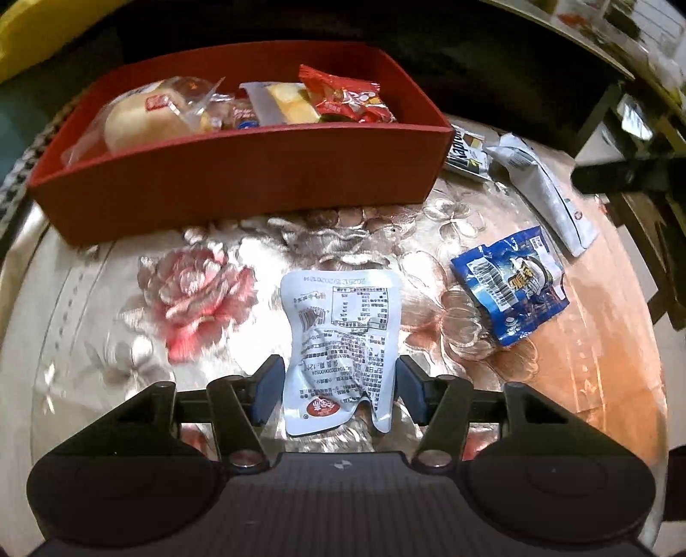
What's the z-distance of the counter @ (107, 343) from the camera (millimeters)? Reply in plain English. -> 158 millimeters or so.
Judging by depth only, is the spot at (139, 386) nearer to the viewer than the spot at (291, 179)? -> Yes.
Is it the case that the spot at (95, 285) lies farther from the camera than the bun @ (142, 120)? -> Yes.
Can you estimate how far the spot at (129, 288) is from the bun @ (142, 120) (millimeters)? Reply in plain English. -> Close to 107 millimeters.
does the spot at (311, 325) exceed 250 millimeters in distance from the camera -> No.
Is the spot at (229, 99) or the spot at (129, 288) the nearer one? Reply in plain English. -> The spot at (129, 288) is closer to the camera.
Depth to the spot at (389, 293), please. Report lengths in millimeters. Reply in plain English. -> I'd say 166 millimeters.
